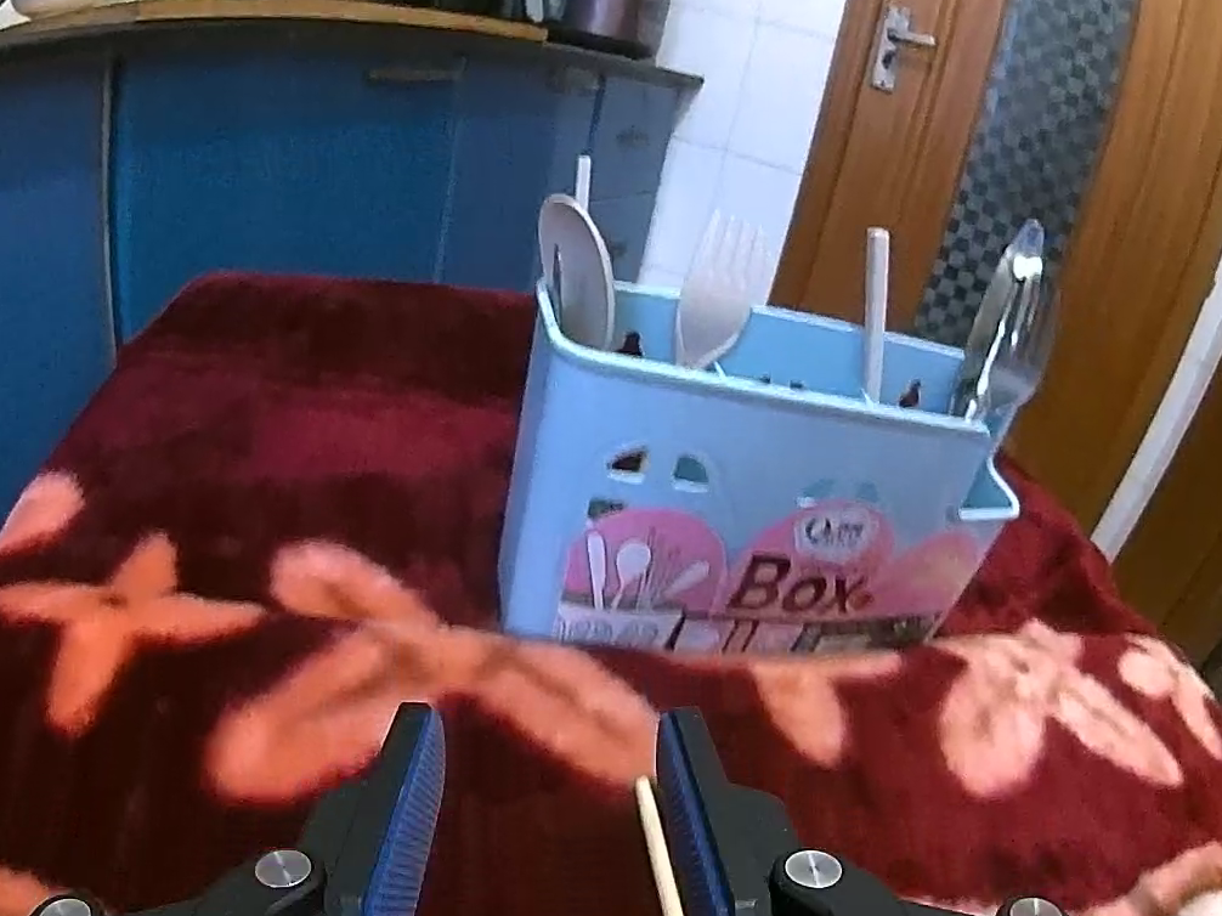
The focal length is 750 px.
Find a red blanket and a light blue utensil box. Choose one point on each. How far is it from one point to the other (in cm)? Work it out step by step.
Red blanket: pixel (253, 552), depth ≈ 27.6 cm
Light blue utensil box: pixel (745, 503), depth ≈ 22.3 cm
Offset in the image plane ≈ 17.6 cm
Depth offset = 27.6 - 22.3 = 5.3 cm
Straight-line distance = √(offset in the image plane² + depth offset²) = √(17.6² + 5.3²) = 18.4 cm
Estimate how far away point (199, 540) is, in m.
0.272
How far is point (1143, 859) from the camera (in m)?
0.197
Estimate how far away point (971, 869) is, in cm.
19.4
